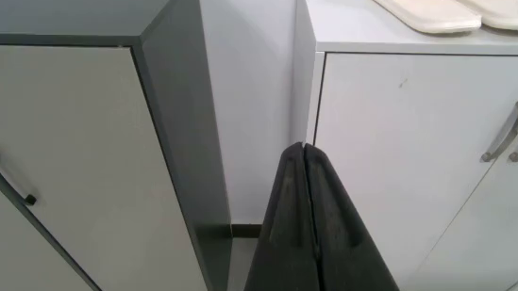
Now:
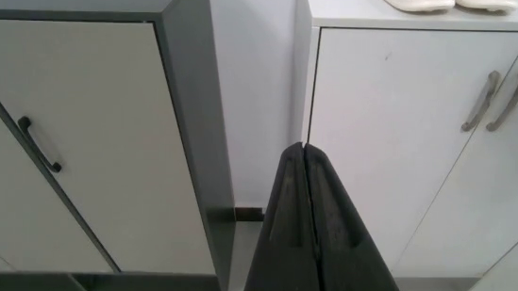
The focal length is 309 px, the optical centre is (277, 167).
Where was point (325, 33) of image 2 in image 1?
[331, 58]
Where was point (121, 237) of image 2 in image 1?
[107, 268]
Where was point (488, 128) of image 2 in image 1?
[511, 158]
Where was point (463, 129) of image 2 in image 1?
[483, 159]
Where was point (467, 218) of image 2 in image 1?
[481, 246]
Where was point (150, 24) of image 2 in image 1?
[127, 49]
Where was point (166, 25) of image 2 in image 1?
[145, 49]
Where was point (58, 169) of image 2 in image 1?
[33, 201]
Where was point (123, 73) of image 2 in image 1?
[98, 103]
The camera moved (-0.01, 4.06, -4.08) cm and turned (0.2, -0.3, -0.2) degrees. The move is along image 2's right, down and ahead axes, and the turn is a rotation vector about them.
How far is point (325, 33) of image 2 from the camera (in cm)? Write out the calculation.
Same point in image 1: (331, 58)
Lens distortion: small
With the camera's turn undone = (331, 58) rotated by (-0.2, 0.3, 0.2) degrees = (333, 59)
Shift in y = 59 - 33 = 26 px
Pixels from centre = 59 - 167 = -108 px
Depth = (focal length × move down - pixels from centre × move ahead) / shift = (309 × 4.06 - (-108) × (-4.08)) / 26 = (1254.54 - 440.64) / 26 = 813.9 / 26 = 31.3 cm
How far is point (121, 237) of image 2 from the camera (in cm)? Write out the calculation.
Same point in image 1: (107, 268)
Lens distortion: small
With the camera's turn undone = (107, 268) rotated by (-0.2, 0.3, 0.2) degrees = (109, 268)
Shift in y = 268 - 237 = 31 px
Pixels from centre = 268 - 167 = 101 px
Depth = (focal length × move down - pixels from centre × move ahead) / shift = (309 × 4.06 - 101 × (-4.08)) / 31 = (1254.54 - (-412.08)) / 31 = 1666.62 / 31 = 53.8 cm
